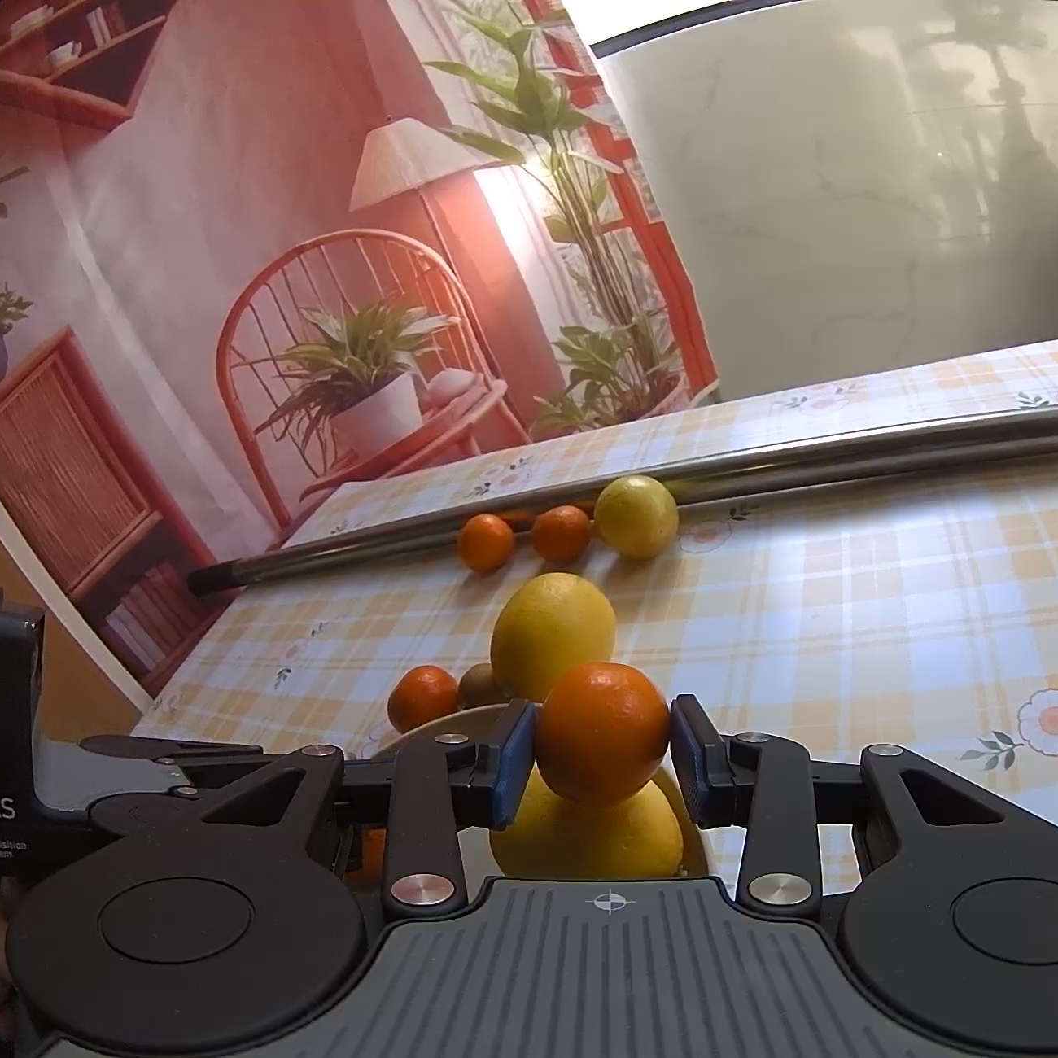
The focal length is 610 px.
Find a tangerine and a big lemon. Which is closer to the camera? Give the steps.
Tangerine: pixel (601, 725), depth ≈ 12.3 cm
Big lemon: pixel (637, 519), depth ≈ 32.7 cm
Compare the depths: 12.3 < 32.7
Closer to the camera: tangerine
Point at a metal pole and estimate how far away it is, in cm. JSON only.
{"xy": [885, 449], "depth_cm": 30.7}
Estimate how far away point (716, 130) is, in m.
1.032
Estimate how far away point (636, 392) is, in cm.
112.9
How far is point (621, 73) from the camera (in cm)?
98.8
